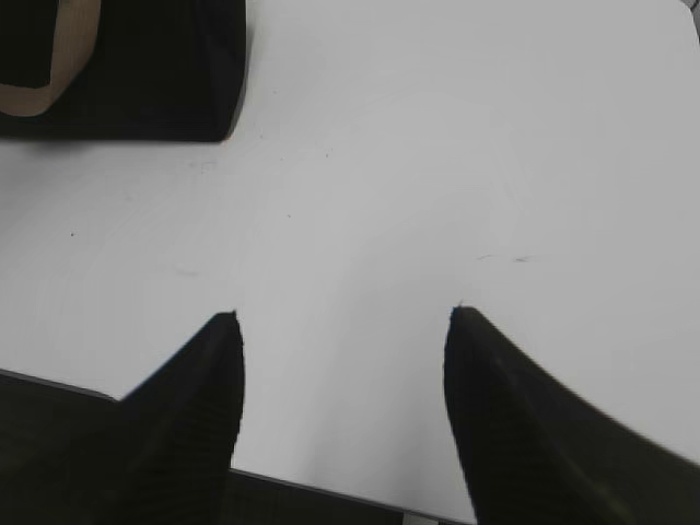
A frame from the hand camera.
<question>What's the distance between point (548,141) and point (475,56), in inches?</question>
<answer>4.6</answer>
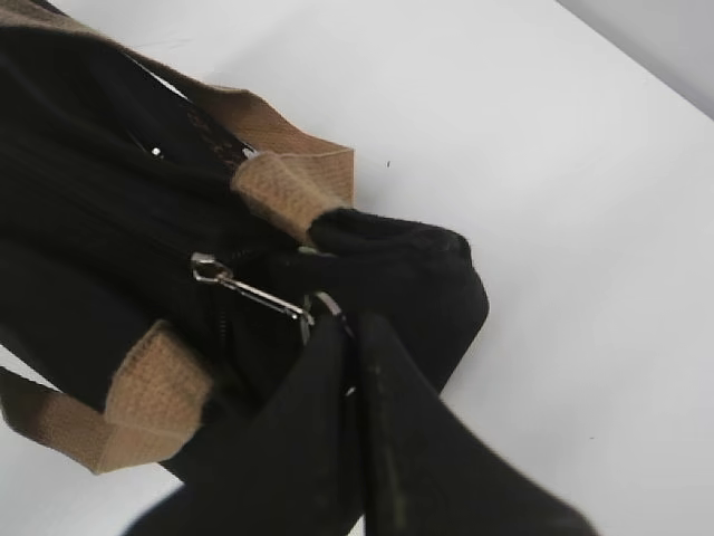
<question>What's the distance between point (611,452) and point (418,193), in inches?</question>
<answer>7.1</answer>
